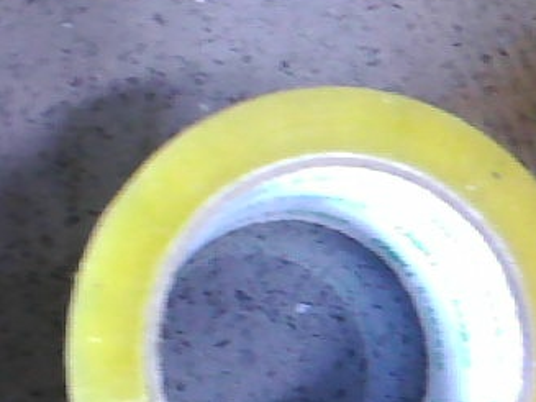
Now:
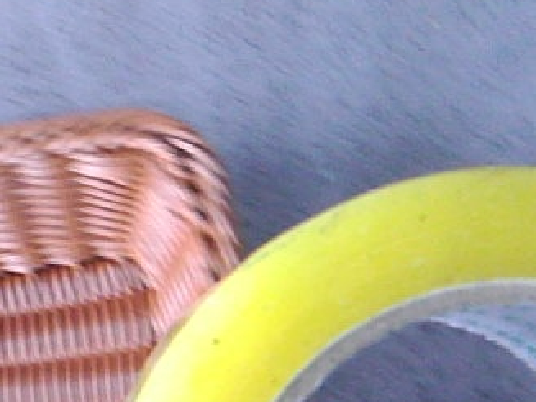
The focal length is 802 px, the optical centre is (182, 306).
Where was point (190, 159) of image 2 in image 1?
out of view
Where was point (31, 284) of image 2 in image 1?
out of view
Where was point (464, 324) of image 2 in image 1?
moved
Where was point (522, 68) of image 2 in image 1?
out of view
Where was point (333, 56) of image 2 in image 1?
out of view
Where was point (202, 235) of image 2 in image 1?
out of view
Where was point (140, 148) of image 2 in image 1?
out of view
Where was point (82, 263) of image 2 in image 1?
out of view
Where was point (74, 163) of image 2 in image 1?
out of view
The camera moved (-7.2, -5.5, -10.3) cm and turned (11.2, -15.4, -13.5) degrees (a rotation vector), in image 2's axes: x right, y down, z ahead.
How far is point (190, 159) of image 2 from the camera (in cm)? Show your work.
Same point in image 1: out of view, so can't triangulate
Depth by eye ≈ 30.1 cm
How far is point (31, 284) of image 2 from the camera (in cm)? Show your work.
Same point in image 1: out of view, so can't triangulate
Depth by eye ≈ 35.1 cm
